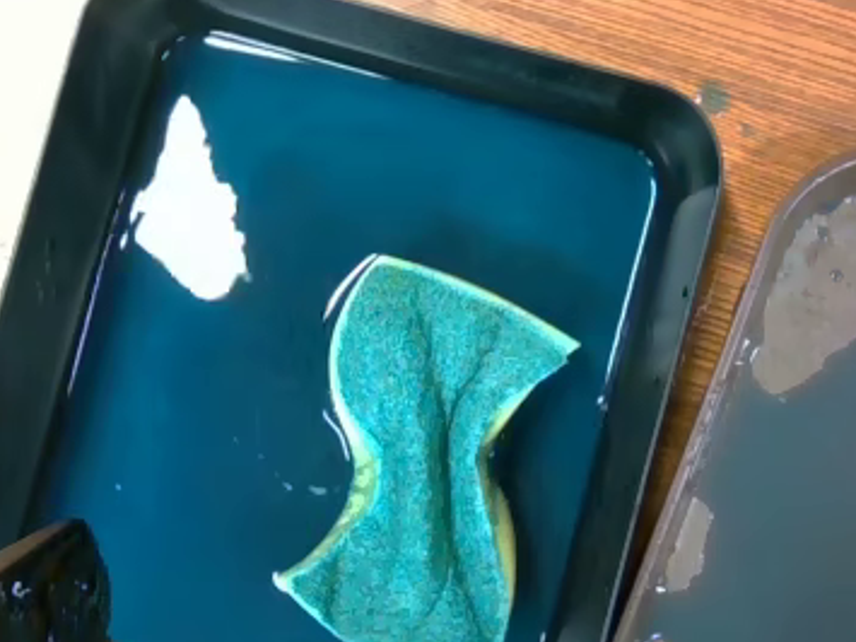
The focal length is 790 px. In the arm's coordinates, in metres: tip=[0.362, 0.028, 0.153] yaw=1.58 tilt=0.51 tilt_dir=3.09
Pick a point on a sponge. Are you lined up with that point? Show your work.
Sponge: pixel (428, 462)
Where the gripper would land: (480, 423)
Offset right in the picture ≈ -0.015 m
Offset up in the picture ≈ -0.011 m
Picture right, in the arm's axes = (cos(yaw), sin(yaw)) = (cos(1.58), sin(1.58)) = (-0.009, 1.000)
Picture up, in the arm's axes = (-sin(yaw), cos(yaw)) = (-1.000, -0.009)
Move = offset right × picture right + offset up × picture up = -0.015 × (-0.009, 1.000) + (-0.011) × (-1.000, -0.009) = (0.011, -0.015) m
Target = tip + move = (0.362, 0.028) + (0.011, -0.015) = (0.373, 0.013) m
Length of the move = √(0.011² + (-0.015)²) = 0.019 m
Lined up (within 0.02 m)? 0.019 < 0.02, so yes
